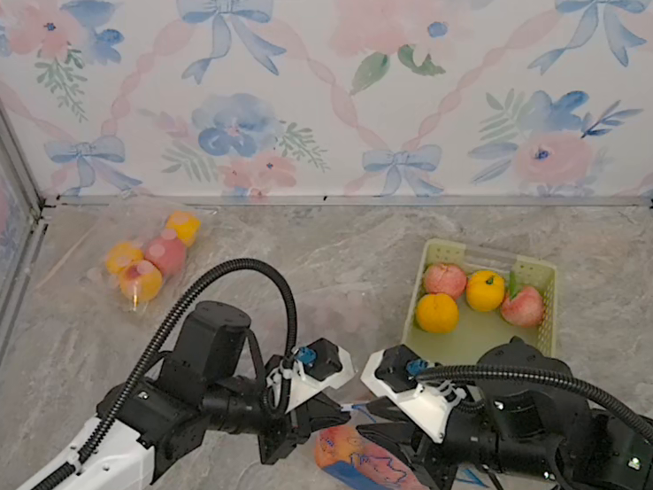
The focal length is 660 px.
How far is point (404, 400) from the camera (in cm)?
57.1
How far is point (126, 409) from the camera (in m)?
0.573
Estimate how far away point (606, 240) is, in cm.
117.2
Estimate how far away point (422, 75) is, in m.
1.065
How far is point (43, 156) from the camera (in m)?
1.181
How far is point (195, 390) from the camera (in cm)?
61.7
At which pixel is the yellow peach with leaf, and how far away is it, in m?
(485, 291), 1.040 m
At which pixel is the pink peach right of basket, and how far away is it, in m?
(525, 309), 1.007 m
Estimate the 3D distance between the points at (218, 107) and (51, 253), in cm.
38.4
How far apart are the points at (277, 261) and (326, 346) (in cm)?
51.5
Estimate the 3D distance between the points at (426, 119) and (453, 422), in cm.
67.0
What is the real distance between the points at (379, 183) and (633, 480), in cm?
82.4
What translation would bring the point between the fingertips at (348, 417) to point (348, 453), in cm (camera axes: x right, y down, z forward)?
0.2, 5.2, 4.5
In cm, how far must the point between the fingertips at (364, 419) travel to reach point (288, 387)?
9.5
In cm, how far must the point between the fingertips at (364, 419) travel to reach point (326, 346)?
9.5
